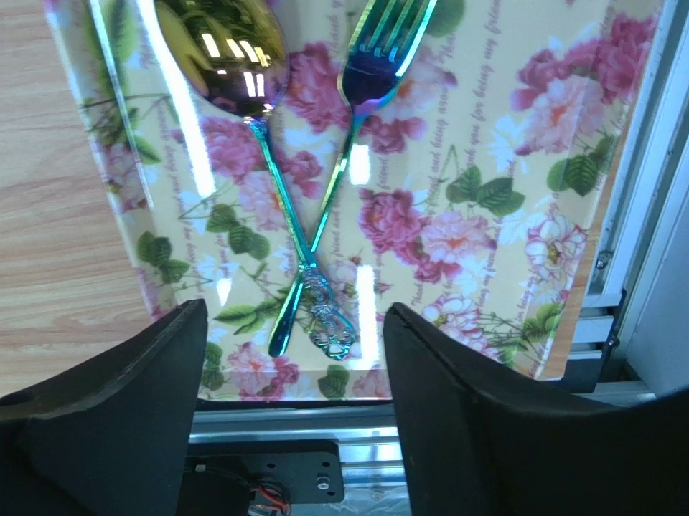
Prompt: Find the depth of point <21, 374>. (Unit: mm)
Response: About 290 mm.

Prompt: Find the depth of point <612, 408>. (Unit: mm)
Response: About 44 mm.

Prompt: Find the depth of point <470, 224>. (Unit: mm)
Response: About 230 mm.

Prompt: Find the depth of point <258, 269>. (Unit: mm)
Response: About 240 mm.

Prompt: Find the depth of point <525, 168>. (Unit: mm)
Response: About 216 mm.

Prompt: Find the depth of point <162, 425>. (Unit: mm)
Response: About 100 mm.

